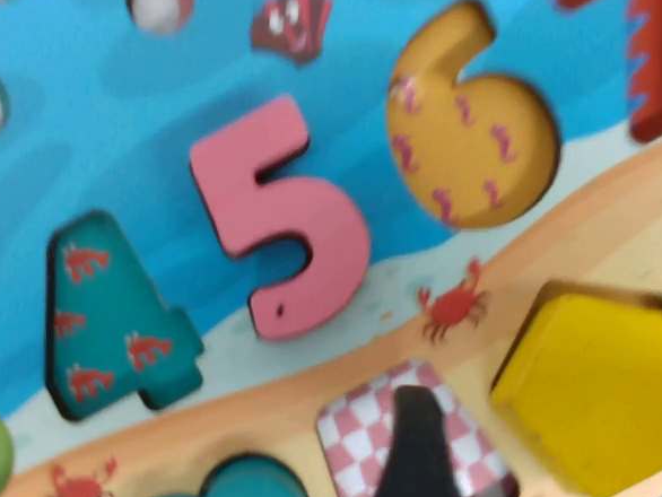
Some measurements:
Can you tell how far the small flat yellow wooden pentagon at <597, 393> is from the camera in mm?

about 120 mm

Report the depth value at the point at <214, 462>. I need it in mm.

about 132 mm

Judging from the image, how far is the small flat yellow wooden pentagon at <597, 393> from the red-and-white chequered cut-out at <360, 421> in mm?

about 44 mm

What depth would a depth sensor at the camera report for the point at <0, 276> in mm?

about 129 mm

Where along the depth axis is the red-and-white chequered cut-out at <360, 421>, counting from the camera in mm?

about 136 mm

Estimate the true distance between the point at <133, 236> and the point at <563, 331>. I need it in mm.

about 80 mm

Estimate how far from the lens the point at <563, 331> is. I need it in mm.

about 121 mm

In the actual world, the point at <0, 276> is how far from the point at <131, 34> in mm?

about 51 mm

